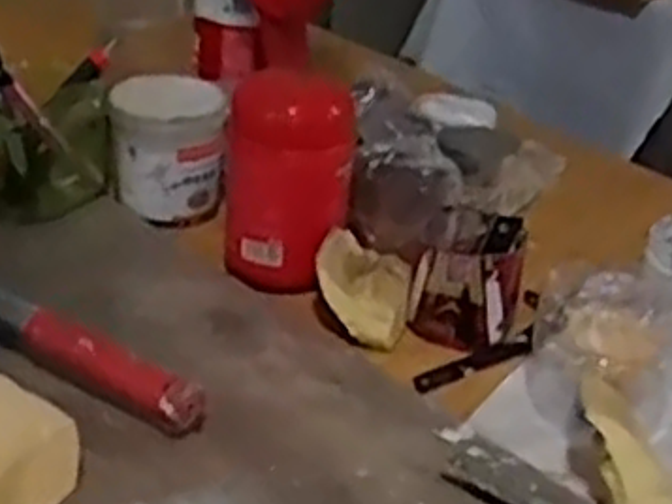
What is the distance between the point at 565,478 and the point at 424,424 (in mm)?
84

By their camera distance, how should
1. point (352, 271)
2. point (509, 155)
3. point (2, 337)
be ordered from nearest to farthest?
point (2, 337) → point (352, 271) → point (509, 155)

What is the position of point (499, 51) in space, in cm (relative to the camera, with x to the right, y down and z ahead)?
(22.4, -27.5, 158.2)

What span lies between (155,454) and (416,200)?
10.09 inches

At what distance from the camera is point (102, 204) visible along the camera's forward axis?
0.865 m

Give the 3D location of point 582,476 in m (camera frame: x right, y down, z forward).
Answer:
(0.138, 0.126, 0.648)

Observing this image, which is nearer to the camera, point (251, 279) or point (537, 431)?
point (537, 431)

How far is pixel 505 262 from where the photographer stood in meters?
0.724

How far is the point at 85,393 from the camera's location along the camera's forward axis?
0.660 m

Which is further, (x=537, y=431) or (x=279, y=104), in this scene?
(x=279, y=104)

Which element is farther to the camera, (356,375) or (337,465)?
(356,375)

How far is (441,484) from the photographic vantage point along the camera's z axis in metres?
0.612

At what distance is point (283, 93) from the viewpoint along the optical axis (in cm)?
74.2

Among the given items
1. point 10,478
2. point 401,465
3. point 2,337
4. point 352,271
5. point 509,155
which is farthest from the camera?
point 509,155

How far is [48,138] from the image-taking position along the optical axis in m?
0.801

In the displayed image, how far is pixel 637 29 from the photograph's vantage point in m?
1.355

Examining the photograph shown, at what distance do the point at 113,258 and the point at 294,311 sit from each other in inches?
5.17

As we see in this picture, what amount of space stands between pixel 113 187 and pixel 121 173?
2.1 cm

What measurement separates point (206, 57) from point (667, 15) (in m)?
0.621

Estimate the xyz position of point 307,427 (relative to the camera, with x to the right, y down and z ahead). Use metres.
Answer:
(-0.015, 0.098, 0.657)

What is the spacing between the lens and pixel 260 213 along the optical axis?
2.517 ft

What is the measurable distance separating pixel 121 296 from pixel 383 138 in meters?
0.224

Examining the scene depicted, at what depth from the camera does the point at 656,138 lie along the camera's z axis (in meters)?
1.511
